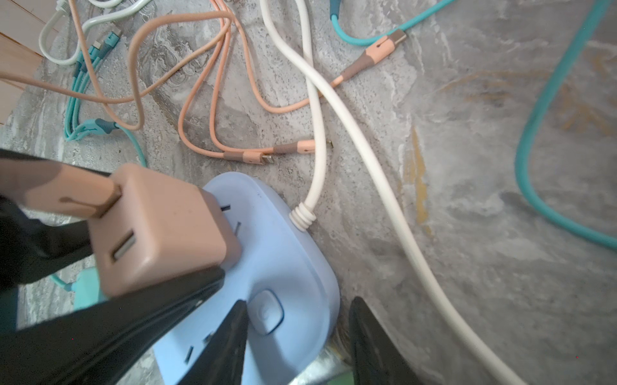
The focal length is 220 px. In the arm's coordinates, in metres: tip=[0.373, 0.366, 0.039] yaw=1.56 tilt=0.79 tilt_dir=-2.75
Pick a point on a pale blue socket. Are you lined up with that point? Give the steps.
Pale blue socket: pixel (283, 260)
Spot straight below the gripper: (291, 311)
Gap right in the picture ≈ -0.002 m
Gap up in the picture ≈ 0.020 m
Picture right, in the arm's axes = (cos(yaw), sin(yaw)) = (cos(1.56), sin(1.56)) = (0.011, 1.000)
Picture up, in the arm's axes = (-sin(yaw), cos(yaw)) = (-1.000, 0.011)
Move = gap right × picture right + gap up × picture up = -0.002 × (0.011, 1.000) + 0.020 × (-1.000, 0.011) = (-0.020, -0.002) m
Target = tip + move = (0.373, 0.366) + (-0.020, -0.002) = (0.353, 0.364) m
Length of the move = √((-0.020)² + (-0.002)²) = 0.02010 m
Lined up (within 0.02 m)? 0.02010 ≥ 0.02, so no
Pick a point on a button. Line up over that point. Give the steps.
Button: pixel (267, 311)
Spot straight below the gripper: (291, 311)
Gap right in the picture ≈ -0.010 m
Gap up in the picture ≈ 0.000 m
Picture right, in the arm's axes = (cos(yaw), sin(yaw)) = (cos(1.56), sin(1.56)) = (0.011, 1.000)
Picture up, in the arm's axes = (-sin(yaw), cos(yaw)) = (-1.000, 0.011)
Move = gap right × picture right + gap up × picture up = -0.010 × (0.011, 1.000) + 0.000 × (-1.000, 0.011) = (0.000, -0.010) m
Target = tip + move = (0.373, 0.366) + (0.000, -0.010) = (0.373, 0.356) m
Length of the move = √(0.000² + (-0.010)²) = 0.010 m
Lined up already (within 0.02 m)? 0.010 < 0.02, so yes
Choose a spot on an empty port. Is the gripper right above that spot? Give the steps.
Empty port: pixel (123, 248)
Spot straight below the gripper: (291, 311)
Gap right in the picture ≈ -0.035 m
Gap up in the picture ≈ 0.026 m
Picture right, in the arm's axes = (cos(yaw), sin(yaw)) = (cos(1.56), sin(1.56)) = (0.011, 1.000)
Picture up, in the arm's axes = (-sin(yaw), cos(yaw)) = (-1.000, 0.011)
Move = gap right × picture right + gap up × picture up = -0.035 × (0.011, 1.000) + 0.026 × (-1.000, 0.011) = (-0.026, -0.035) m
Target = tip + move = (0.373, 0.366) + (-0.026, -0.035) = (0.347, 0.331) m
Length of the move = √((-0.026)² + (-0.035)²) = 0.044 m
Lined up (within 0.02 m)? 0.044 ≥ 0.02, so no
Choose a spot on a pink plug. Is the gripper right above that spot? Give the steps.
Pink plug: pixel (160, 229)
Spot straight below the gripper: (291, 311)
Gap right in the picture ≈ -0.024 m
Gap up in the picture ≈ 0.031 m
Picture right, in the arm's axes = (cos(yaw), sin(yaw)) = (cos(1.56), sin(1.56)) = (0.011, 1.000)
Picture up, in the arm's axes = (-sin(yaw), cos(yaw)) = (-1.000, 0.011)
Move = gap right × picture right + gap up × picture up = -0.024 × (0.011, 1.000) + 0.031 × (-1.000, 0.011) = (-0.031, -0.024) m
Target = tip + move = (0.373, 0.366) + (-0.031, -0.024) = (0.342, 0.342) m
Length of the move = √((-0.031)² + (-0.024)²) = 0.039 m
Lined up (within 0.02 m)? 0.039 ≥ 0.02, so no
